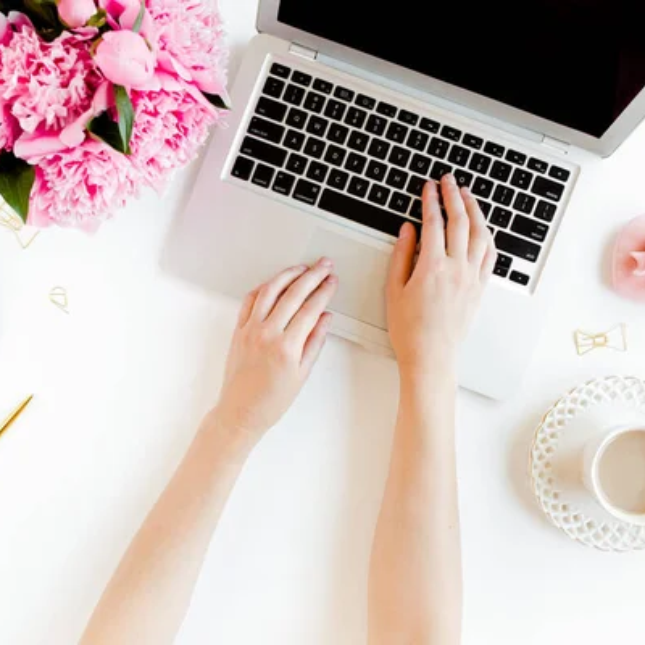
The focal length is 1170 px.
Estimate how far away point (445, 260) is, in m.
0.992
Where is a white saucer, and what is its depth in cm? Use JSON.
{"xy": [574, 439], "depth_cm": 100.5}
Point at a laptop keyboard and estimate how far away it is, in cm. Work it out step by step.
Pixel: (392, 163)
Edge pixels: (250, 121), (553, 215)
Apparent size = √((553 - 250)² + (215 - 121)²) = 317 px
True size ≈ 27.1 cm
Depth = focal length · true size / apparent size = 1170 · 27.1 / 317 = 100.0 cm
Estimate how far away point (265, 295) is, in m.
1.015
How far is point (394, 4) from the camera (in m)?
0.912
